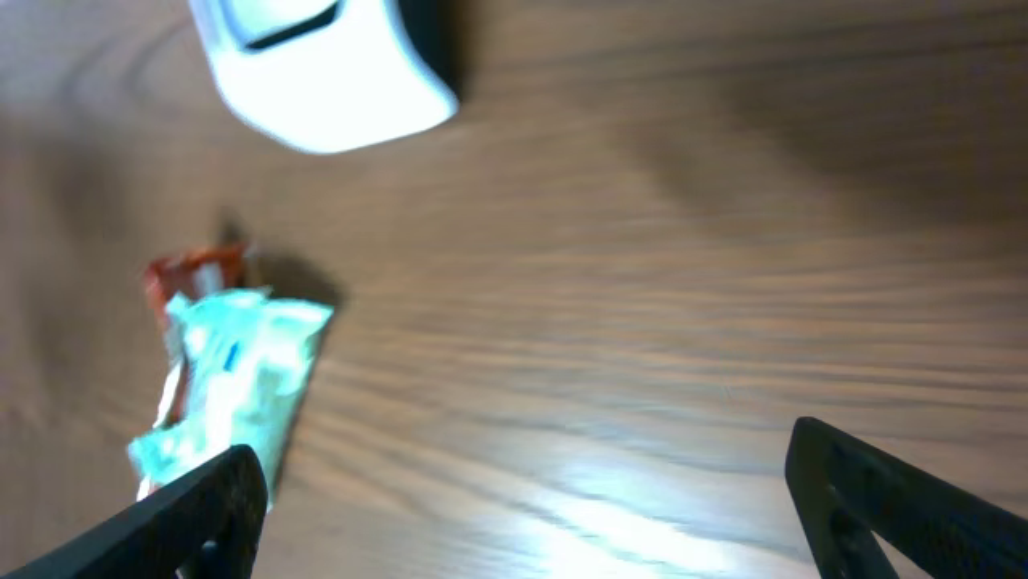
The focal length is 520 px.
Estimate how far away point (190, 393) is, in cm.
26.0
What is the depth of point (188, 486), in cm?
7.6
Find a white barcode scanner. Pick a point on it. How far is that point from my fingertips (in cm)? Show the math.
Where the fingertips would meet: at (508, 478), depth ≈ 9.5 cm
White barcode scanner: at (330, 66), depth ≈ 20.4 cm
Ahead = object depth - fingertip depth = 20.4 - 9.5 = 10.9 cm
Right of the fingertips ≈ -7.0 cm
Down from the fingertips ≈ -12.1 cm
Distance = sqrt(ahead^2 + right^2 + down^2) = sqrt(10.9^2 + (-7.0)^2 + (-12.1)^2) = 17.7 cm
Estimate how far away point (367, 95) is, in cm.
22.0
